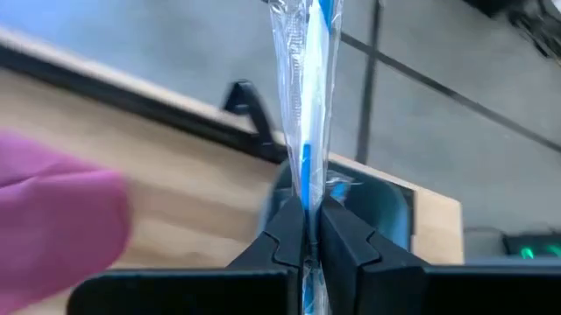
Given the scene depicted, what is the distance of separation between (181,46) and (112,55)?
0.300 m

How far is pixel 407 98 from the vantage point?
1.976 meters

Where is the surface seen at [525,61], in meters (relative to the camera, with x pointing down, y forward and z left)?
(-0.997, 2.950, -2.506)

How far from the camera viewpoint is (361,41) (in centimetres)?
197.9

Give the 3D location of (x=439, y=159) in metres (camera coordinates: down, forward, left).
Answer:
(0.021, 1.906, -1.032)

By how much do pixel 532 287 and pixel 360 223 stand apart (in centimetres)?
4.5

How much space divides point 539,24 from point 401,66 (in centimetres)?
224.6

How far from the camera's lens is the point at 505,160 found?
7.288 ft

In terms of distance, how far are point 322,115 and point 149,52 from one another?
141.3 cm

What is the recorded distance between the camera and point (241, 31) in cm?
153.9

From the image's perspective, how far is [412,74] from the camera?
2099 millimetres

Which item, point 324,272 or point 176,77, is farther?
point 176,77

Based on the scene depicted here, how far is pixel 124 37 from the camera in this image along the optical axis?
1.254m

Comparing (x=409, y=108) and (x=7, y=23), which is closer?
(x=7, y=23)

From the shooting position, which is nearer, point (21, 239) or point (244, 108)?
point (21, 239)

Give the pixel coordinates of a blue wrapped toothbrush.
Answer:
(304, 80)

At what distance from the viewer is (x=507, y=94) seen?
2580 millimetres

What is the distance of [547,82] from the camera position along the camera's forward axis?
2.992 m
